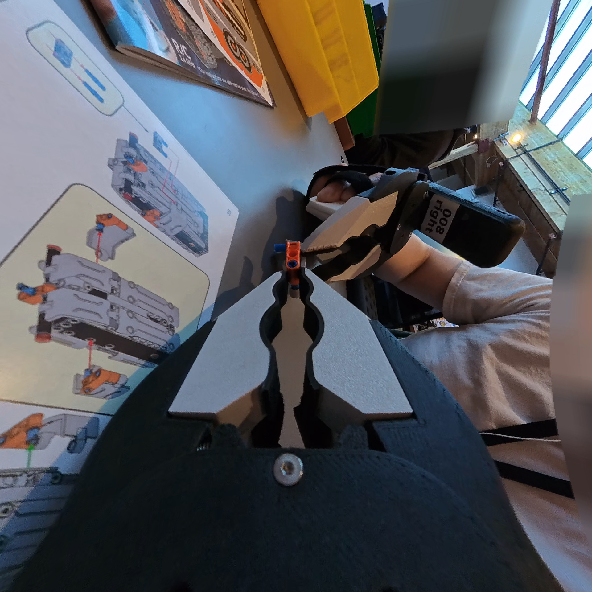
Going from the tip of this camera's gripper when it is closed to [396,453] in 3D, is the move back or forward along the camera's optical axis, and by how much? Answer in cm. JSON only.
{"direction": "back", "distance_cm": 9.7}

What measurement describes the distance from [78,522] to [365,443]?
0.192 feet

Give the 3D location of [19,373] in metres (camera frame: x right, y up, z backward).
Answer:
(-0.065, -0.018, -0.058)

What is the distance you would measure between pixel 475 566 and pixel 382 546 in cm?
1.4

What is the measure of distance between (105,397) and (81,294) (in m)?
0.031

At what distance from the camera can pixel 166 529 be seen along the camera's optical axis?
43 millimetres

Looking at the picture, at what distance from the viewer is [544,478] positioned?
258 millimetres

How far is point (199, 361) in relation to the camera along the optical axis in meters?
0.079

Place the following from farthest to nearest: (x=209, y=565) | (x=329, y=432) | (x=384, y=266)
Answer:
(x=384, y=266) → (x=329, y=432) → (x=209, y=565)

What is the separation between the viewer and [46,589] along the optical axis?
0.038 m

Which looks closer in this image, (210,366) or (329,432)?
(210,366)

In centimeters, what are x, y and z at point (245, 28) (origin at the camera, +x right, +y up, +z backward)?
(-4.6, 24.3, -22.6)

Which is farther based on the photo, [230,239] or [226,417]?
[230,239]

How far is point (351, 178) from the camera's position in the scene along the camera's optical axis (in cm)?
20.2

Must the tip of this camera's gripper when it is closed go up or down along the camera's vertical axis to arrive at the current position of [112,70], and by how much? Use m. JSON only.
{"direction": "up", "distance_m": 0.077}

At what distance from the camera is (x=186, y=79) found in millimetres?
142

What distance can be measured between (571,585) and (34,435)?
0.418 metres

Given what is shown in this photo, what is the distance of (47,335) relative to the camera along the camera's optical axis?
65mm

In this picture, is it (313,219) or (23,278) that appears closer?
(23,278)

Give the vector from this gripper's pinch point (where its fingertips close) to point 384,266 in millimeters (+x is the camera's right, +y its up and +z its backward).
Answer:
(154, 36, -279)

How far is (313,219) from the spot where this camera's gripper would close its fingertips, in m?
0.162

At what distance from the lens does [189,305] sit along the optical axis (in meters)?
0.108

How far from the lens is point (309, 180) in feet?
1.017

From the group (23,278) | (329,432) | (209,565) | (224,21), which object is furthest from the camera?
(224,21)

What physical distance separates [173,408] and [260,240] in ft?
0.429

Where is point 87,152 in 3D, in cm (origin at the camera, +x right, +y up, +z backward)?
(-7.2, 4.9, -8.5)

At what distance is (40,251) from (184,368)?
50 mm
